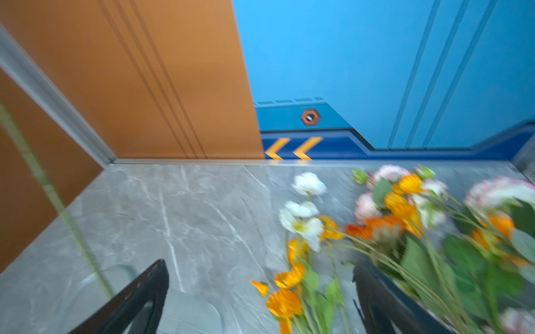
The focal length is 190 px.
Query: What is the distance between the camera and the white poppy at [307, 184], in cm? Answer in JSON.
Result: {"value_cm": 37.5}
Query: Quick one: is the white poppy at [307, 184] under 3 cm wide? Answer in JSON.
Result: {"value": false}
